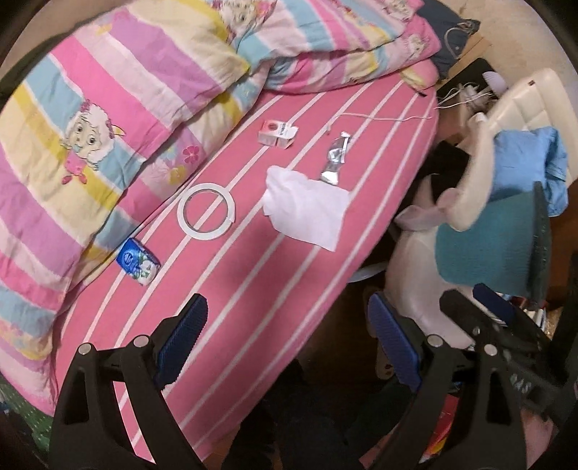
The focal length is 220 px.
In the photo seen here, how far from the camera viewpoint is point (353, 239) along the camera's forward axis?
0.415 m

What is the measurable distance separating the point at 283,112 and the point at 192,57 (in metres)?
0.243

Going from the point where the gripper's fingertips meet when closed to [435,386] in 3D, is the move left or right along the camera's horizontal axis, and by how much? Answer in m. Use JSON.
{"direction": "right", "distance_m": 0.047}

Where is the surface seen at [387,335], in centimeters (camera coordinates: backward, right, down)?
(-8.6, 4.5, 4.5)

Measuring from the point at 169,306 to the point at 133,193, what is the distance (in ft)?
0.643

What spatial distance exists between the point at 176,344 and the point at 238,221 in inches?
12.23

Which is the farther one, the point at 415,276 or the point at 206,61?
the point at 415,276

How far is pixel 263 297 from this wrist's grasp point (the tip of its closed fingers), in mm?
250

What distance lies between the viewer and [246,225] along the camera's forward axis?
379 millimetres

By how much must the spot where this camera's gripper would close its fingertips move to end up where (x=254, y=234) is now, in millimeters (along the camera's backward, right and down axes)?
(-249, -57, -36)

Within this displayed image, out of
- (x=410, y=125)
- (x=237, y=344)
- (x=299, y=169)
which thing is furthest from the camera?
(x=410, y=125)

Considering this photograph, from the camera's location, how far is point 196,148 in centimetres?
31.7

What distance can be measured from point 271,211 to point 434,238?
414 millimetres

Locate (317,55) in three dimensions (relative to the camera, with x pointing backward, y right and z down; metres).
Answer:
(-0.345, 0.061, -0.367)

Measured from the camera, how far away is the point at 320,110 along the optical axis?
448mm

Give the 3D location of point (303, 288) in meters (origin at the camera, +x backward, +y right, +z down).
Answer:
(-0.384, 0.028, 0.093)

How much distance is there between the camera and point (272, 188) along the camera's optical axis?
0.390m

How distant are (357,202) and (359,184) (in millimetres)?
40

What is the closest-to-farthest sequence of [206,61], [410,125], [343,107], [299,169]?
[206,61] < [299,169] < [343,107] < [410,125]

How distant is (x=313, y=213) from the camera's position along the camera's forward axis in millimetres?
402

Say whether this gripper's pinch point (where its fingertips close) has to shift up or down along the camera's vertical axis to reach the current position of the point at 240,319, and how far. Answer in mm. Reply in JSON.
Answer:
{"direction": "down", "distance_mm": 108}

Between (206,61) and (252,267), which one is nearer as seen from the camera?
(206,61)

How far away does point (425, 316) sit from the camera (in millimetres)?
464

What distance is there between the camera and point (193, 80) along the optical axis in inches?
9.61

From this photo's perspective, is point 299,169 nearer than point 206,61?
No

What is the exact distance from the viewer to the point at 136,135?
0.230 meters

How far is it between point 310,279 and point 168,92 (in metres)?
0.380
